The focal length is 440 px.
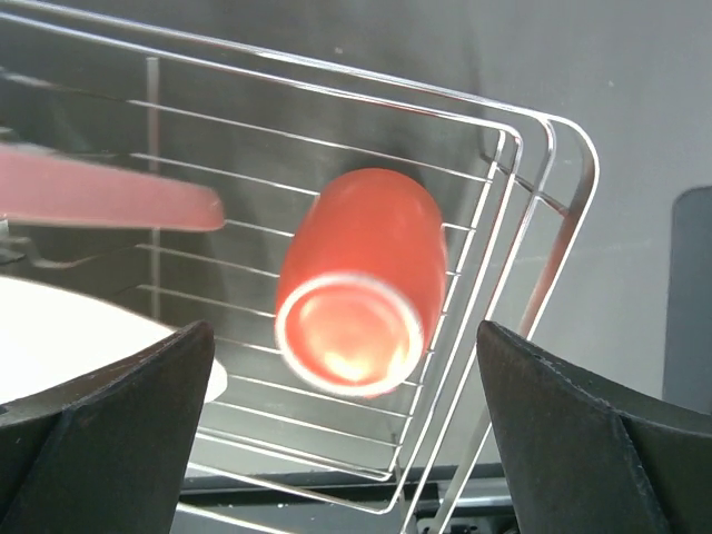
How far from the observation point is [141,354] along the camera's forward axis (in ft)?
0.36

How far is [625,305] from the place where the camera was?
0.937ft

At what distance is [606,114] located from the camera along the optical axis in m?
0.24

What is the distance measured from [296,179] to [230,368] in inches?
6.60

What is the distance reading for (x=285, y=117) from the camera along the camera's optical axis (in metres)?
0.26

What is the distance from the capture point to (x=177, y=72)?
0.847ft

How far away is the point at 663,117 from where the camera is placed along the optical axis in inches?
9.30

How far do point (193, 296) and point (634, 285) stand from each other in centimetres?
30.5

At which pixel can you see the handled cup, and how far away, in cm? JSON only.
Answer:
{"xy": [362, 284], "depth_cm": 15.7}

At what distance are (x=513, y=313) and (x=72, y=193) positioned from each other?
0.26 meters

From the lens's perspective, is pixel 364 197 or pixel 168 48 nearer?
pixel 364 197

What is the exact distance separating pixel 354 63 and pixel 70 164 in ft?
0.57

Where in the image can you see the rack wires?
(566,230)

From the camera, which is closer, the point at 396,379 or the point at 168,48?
the point at 396,379

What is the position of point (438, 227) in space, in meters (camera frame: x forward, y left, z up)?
(0.220, -0.042, 0.022)

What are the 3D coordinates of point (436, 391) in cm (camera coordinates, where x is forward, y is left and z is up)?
(33.2, -6.2, -9.2)

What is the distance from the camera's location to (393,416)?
0.35m

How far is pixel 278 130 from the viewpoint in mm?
265

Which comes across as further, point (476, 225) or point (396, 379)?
point (476, 225)
